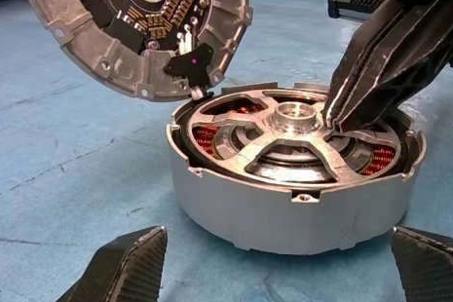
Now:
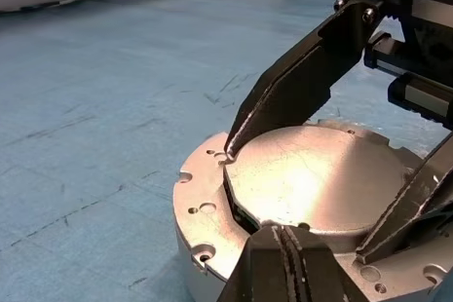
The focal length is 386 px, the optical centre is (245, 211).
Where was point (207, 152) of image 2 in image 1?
moved
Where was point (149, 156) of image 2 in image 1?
[137, 115]
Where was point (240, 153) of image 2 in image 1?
moved
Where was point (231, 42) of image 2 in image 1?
hidden
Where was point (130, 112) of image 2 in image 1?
hidden
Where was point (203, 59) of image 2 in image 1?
hidden
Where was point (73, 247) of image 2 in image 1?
[71, 188]
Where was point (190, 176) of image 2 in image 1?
moved
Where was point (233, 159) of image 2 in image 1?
moved
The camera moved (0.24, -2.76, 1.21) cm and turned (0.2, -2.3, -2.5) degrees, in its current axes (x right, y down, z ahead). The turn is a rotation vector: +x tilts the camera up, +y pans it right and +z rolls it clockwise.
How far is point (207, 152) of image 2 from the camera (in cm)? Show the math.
Match in image 1: it moved, so can't triangulate
Depth by eye ≈ 14.4 cm
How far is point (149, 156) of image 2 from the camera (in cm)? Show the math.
Match in image 1: (137, 115)
Lens distortion: small
With the camera's turn undone = (137, 115) rotated by (-0.2, 2.3, 2.5) degrees = (158, 113)
Parallax in y = 113 - 156 = -43 px
Pixels from centre = 113 - 211 = -98 px
Depth = (focal length * move down - pixels from centre * move ahead) / parallax = (386 * (-2.76) - (-98) * 1.21) / (-43) = (-1065.36 - (-118.58)) / (-43) = -946.78 / (-43) = 22.0 cm
